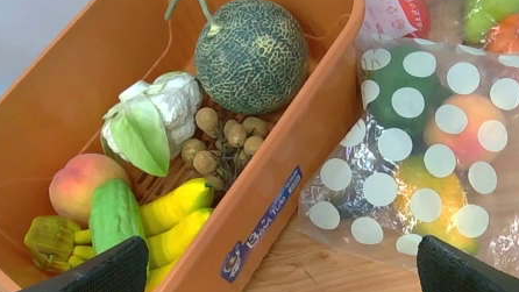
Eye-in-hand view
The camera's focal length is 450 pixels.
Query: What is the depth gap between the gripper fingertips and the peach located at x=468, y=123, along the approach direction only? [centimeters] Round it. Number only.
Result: 22
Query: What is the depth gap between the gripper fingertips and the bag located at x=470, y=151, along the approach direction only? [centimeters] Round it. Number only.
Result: 20
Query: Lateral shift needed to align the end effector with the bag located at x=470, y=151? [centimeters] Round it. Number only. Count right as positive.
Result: 16
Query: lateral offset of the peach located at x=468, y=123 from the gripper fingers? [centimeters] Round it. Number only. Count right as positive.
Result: 16
